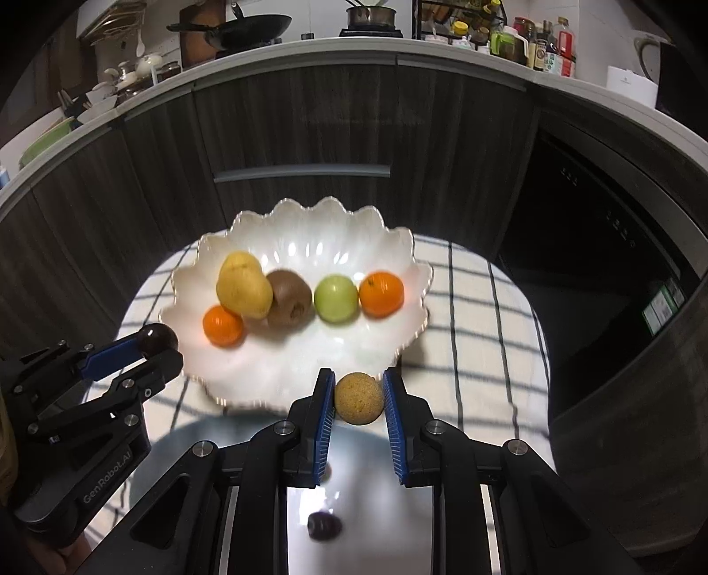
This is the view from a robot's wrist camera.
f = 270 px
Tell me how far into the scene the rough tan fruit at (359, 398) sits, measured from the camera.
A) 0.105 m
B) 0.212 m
A
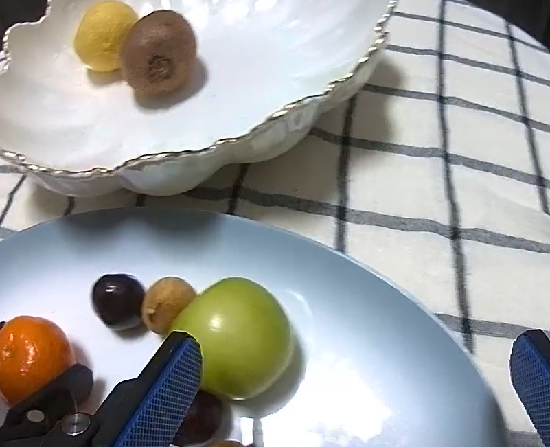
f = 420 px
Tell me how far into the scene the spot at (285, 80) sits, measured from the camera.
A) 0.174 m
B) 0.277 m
B
